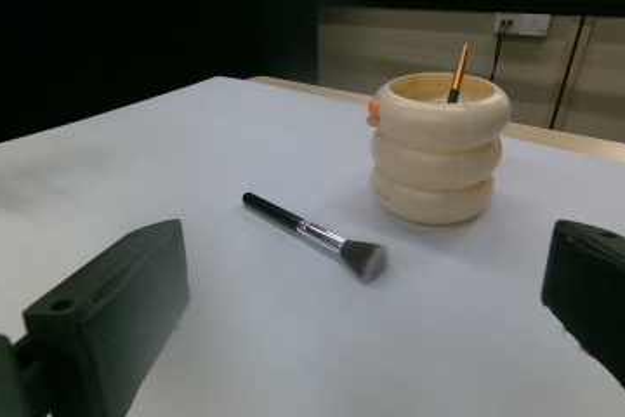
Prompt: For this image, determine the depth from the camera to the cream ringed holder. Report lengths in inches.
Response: 10.3 inches

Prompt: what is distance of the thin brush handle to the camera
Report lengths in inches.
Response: 12.1 inches

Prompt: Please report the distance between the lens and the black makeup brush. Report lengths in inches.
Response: 11.3 inches

